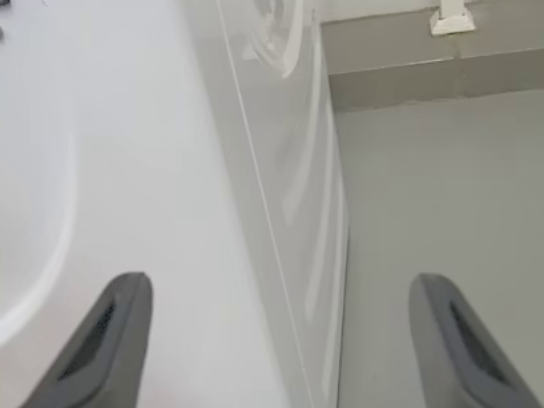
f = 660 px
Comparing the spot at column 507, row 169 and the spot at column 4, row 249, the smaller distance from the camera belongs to the spot at column 4, row 249.
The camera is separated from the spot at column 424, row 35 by 47 inches.
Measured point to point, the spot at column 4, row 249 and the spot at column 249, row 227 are 6 inches apart.
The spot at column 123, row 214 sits 14 inches from the camera.
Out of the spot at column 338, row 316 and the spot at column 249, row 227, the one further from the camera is the spot at column 338, row 316.
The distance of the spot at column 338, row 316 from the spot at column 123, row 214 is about 16 inches.
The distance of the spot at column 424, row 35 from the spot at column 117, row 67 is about 39 inches.
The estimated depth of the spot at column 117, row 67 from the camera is 12 inches.
